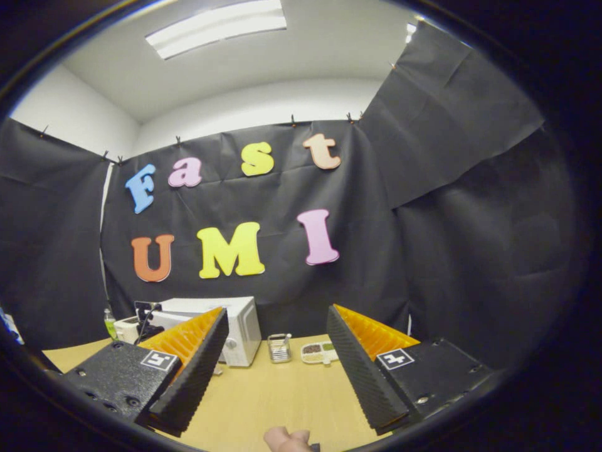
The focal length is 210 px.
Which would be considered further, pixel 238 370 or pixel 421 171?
pixel 421 171

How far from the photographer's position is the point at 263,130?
3.924ft

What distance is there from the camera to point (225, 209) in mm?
1055

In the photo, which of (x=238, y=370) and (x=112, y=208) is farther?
(x=112, y=208)

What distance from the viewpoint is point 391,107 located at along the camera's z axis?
0.89 meters

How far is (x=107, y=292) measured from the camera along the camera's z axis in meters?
0.81

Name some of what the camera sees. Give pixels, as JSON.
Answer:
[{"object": "microwave", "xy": [245, 333]}]

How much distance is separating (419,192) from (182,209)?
1.31m

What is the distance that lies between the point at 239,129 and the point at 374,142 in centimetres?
91.2

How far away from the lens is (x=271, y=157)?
3.781 feet

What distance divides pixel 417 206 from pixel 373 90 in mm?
1678

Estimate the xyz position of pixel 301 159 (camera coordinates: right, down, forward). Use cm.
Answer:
(1.5, -44.7, 115.8)

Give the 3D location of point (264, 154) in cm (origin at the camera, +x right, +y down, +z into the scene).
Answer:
(-21.1, -49.9, 115.6)

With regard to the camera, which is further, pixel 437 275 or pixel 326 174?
pixel 326 174

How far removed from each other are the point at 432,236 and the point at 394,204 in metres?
0.34

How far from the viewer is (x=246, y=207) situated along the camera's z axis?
106.7 cm

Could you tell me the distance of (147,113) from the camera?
5.087 ft

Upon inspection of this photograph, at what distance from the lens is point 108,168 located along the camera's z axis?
97.5 centimetres
